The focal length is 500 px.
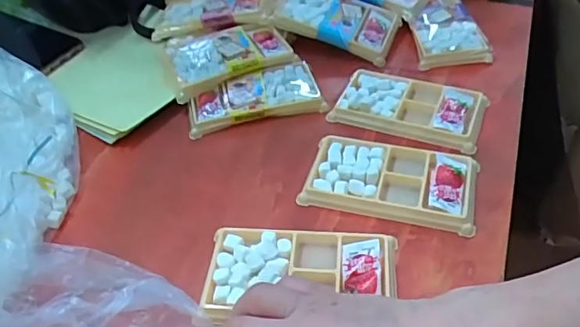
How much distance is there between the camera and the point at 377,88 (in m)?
0.502

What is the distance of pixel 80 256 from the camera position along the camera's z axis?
36.5 cm

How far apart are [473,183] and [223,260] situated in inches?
8.32

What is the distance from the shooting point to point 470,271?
0.360 m

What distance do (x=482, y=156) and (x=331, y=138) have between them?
0.133 metres

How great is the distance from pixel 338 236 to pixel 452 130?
0.530 ft

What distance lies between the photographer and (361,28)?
56.2 cm

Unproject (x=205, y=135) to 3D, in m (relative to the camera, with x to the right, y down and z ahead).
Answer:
(-0.082, -0.027, 0.485)

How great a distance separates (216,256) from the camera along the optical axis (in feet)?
1.235

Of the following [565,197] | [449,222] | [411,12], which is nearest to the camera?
[449,222]

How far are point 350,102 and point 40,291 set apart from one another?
30.5 centimetres

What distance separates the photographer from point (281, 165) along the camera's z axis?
0.454 m

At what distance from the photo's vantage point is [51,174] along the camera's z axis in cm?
44.1

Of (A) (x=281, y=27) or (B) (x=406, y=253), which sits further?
(A) (x=281, y=27)

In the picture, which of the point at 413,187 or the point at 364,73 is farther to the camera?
the point at 364,73

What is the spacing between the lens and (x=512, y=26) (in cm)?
57.8

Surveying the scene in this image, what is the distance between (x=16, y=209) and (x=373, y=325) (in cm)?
27.1

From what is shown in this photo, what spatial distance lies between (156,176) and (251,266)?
0.472 ft

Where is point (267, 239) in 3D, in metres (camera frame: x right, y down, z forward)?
(-0.016, 0.056, 0.371)

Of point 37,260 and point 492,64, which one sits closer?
point 37,260

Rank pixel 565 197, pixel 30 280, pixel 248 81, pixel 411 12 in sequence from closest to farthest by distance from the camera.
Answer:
pixel 30 280 < pixel 248 81 < pixel 411 12 < pixel 565 197

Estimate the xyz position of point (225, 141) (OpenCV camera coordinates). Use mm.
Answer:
(-62, -21, 481)

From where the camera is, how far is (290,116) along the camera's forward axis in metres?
0.496
